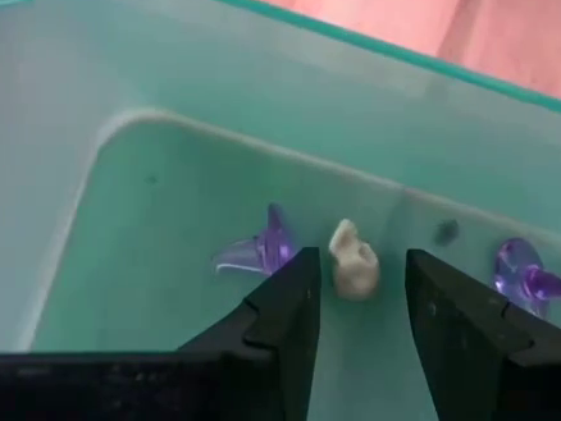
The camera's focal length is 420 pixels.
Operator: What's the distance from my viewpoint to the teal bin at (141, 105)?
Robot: 4.4 inches, roughly.
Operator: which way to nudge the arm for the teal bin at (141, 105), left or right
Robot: Left, I think.
